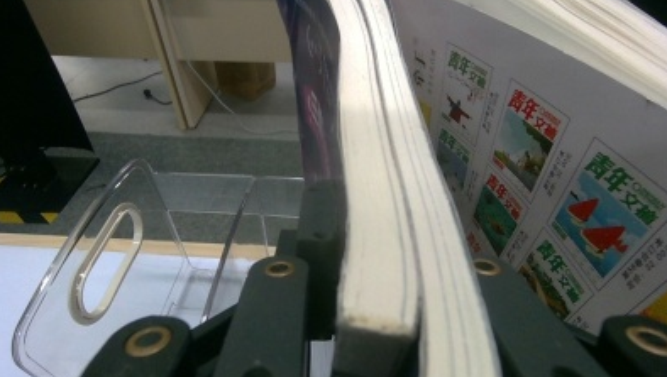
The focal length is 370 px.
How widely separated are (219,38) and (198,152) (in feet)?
1.537

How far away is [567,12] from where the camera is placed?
11.7 centimetres

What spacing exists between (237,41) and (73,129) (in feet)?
2.231

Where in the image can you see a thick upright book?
[374, 235]

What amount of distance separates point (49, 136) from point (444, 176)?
1560 mm

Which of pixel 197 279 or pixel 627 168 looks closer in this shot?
pixel 627 168

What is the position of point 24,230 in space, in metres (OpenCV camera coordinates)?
(-1.057, 0.145, 1.236)

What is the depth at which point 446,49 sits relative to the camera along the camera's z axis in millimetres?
141

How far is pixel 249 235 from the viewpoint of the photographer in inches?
12.20

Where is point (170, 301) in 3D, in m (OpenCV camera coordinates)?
(-0.148, 0.103, 0.330)

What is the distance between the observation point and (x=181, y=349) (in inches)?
2.14

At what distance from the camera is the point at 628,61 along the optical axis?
9.4 cm

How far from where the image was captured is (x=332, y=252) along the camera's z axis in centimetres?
7.6

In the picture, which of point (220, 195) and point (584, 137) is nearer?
point (584, 137)

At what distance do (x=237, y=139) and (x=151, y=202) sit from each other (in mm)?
1390

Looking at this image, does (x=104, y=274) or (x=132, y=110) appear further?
(x=132, y=110)

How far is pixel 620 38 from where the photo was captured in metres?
0.105

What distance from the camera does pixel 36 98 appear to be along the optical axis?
1196 millimetres
